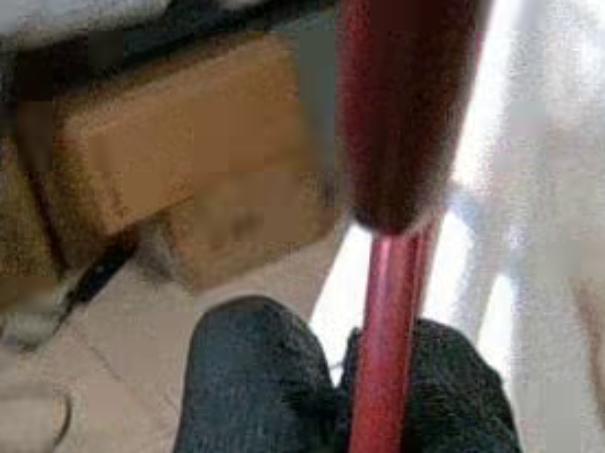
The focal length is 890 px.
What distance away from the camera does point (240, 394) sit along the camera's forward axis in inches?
2.79

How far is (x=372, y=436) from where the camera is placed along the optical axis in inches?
2.50

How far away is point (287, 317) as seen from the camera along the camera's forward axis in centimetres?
8.4

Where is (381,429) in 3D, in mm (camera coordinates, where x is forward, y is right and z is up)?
(64, 6, -15)

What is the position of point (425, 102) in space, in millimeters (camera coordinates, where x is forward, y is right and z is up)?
(60, 8, 8)

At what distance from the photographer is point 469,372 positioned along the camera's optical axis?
0.078 metres

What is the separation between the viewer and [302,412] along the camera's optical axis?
0.068 meters

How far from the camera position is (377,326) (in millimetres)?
64

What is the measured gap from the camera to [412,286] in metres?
0.063

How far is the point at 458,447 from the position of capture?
0.221ft

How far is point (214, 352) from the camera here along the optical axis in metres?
0.080

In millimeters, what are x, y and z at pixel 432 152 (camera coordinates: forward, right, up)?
(60, 8, 5)
